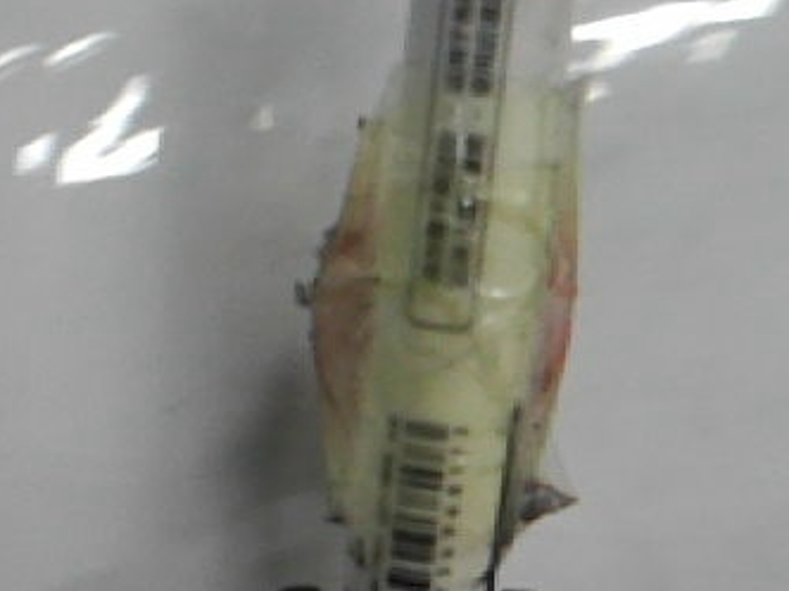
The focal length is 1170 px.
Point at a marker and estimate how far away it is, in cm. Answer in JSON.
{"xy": [445, 283], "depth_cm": 10.4}
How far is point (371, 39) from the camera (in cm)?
15.1
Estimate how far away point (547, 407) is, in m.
0.12
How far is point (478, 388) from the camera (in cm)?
10.6
